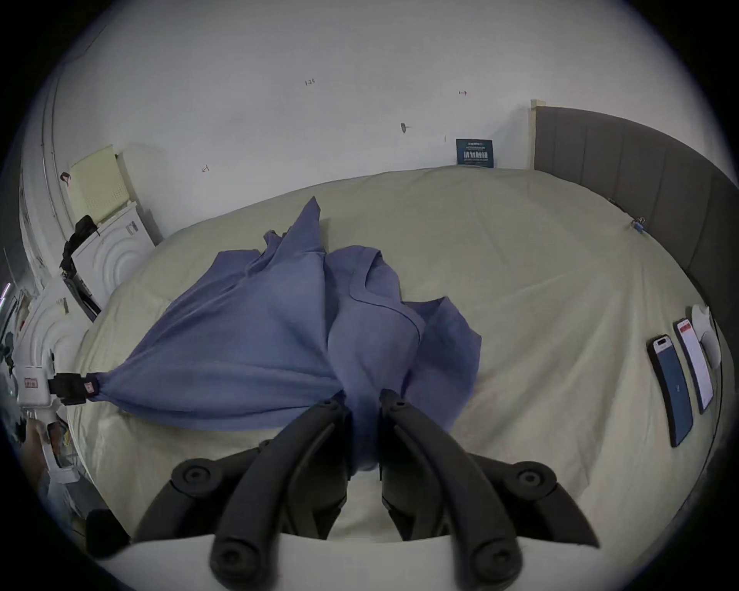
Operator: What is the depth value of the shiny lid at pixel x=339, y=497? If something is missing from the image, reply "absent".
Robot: absent
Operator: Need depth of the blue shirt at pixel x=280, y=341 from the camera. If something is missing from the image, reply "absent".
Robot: Around 7.8 in.
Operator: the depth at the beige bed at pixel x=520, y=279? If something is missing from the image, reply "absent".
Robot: Around 9.0 in.
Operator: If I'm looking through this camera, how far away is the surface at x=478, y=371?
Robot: Around 6.4 in.
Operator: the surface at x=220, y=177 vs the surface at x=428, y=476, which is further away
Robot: The surface at x=220, y=177.
